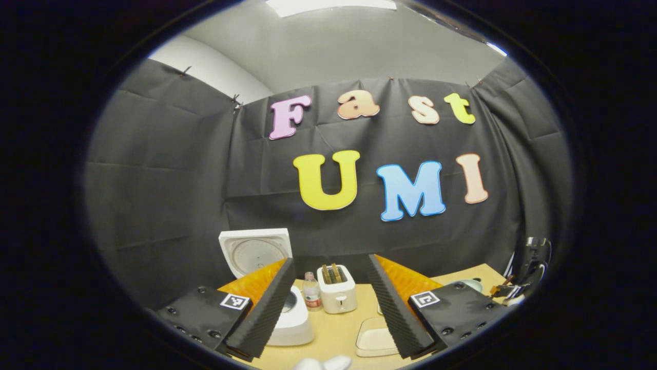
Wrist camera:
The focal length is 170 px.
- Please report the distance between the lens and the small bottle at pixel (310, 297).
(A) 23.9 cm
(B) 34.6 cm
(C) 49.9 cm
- (C)
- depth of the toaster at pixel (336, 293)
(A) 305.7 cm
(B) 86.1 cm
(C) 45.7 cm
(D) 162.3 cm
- (C)
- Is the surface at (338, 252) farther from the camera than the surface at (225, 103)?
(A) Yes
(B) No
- (B)
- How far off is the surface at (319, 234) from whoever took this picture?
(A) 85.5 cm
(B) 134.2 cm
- (A)
